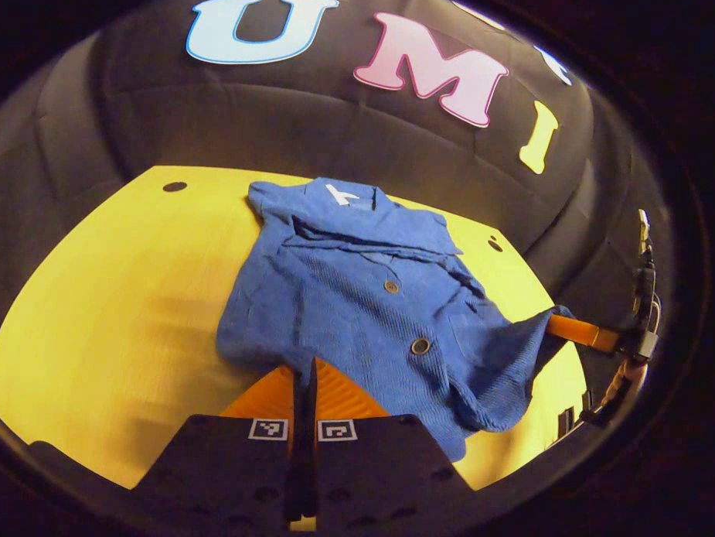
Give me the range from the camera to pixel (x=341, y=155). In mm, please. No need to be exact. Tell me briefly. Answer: Roughly 540 millimeters from the viewpoint.
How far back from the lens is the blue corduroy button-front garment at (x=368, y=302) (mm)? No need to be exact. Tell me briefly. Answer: 299 millimeters from the camera.
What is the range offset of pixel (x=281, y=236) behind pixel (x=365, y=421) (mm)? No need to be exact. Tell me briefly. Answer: Roughly 256 millimeters.
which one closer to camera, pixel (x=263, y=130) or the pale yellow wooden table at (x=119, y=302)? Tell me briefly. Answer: The pale yellow wooden table at (x=119, y=302), by the look of it.
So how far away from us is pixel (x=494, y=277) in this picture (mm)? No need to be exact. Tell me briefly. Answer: The camera is 500 millimeters from pixel (x=494, y=277).
